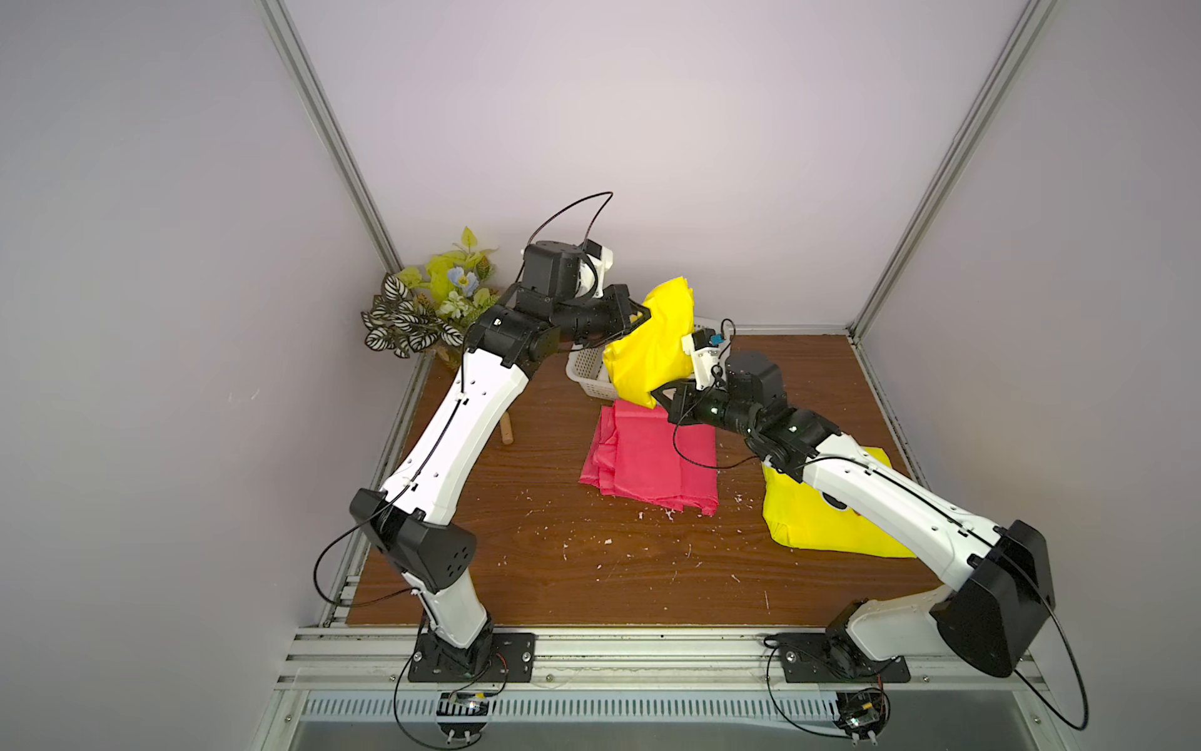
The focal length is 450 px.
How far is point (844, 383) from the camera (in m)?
1.127
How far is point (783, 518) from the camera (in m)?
0.881
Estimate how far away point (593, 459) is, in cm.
95.7
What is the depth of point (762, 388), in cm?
55.9
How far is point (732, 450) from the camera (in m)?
1.000
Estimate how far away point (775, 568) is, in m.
0.845
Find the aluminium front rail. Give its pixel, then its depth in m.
(572, 677), 0.736 m
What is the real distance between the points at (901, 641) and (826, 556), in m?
0.286
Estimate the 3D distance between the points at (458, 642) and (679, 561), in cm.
40.7
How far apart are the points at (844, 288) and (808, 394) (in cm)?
29.0
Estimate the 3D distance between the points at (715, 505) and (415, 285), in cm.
78.1
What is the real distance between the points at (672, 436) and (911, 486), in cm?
29.3
